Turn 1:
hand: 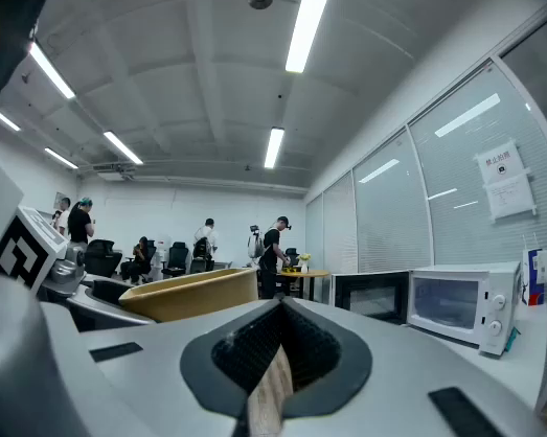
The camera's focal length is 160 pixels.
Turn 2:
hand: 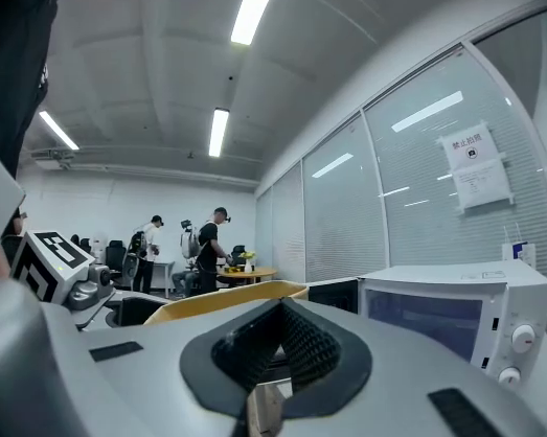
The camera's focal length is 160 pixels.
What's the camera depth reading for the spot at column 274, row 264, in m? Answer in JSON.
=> {"answer_m": 2.65}
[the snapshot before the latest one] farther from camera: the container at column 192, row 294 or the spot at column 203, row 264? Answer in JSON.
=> {"answer": "spot at column 203, row 264"}
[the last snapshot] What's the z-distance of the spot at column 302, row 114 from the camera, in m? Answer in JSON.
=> {"answer_m": 2.15}
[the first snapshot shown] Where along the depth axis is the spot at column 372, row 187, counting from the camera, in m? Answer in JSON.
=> {"answer_m": 1.74}
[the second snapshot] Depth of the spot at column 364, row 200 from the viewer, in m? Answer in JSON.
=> {"answer_m": 1.18}
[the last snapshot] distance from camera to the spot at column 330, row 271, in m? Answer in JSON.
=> {"answer_m": 1.47}
